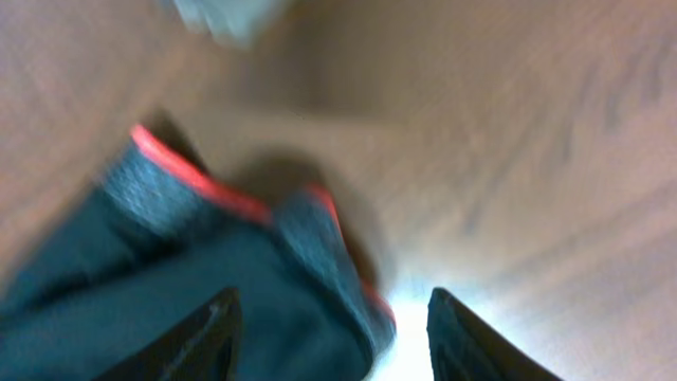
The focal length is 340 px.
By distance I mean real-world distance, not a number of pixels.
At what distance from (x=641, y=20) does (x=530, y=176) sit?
0.114 meters

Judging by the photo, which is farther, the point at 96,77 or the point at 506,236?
the point at 96,77

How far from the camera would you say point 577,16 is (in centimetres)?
21.1

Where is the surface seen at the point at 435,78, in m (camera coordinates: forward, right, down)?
(0.219, 0.064, -0.070)

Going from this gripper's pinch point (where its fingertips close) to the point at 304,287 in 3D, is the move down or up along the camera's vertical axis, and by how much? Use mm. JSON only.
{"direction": "down", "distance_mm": 30}

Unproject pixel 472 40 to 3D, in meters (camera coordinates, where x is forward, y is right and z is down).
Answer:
(0.217, 0.087, -0.094)

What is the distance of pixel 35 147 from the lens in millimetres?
245

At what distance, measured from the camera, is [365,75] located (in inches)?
8.78

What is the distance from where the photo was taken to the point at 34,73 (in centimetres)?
24.3

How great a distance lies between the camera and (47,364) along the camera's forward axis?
24.2cm

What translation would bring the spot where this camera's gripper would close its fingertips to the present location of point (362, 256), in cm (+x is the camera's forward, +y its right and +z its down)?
(13.2, 1.8, 1.0)

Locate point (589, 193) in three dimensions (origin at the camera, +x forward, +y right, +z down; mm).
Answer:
(213, 160, 3)

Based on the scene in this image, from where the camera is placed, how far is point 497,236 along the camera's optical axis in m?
0.219

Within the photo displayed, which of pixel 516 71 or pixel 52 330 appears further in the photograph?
pixel 52 330

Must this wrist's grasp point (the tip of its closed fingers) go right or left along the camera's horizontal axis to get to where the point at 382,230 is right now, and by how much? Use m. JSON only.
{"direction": "right", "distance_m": 0.031}

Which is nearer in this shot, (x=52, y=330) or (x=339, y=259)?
(x=339, y=259)

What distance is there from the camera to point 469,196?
22.0cm

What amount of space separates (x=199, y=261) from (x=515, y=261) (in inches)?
8.17

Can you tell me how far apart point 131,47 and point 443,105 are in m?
0.216

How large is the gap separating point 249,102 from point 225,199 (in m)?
0.067

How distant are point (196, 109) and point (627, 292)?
0.304 m

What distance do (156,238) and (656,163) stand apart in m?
0.328

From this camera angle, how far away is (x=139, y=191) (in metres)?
0.235

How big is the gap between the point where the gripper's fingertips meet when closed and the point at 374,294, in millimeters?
138

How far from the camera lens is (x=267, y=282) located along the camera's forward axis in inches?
8.96
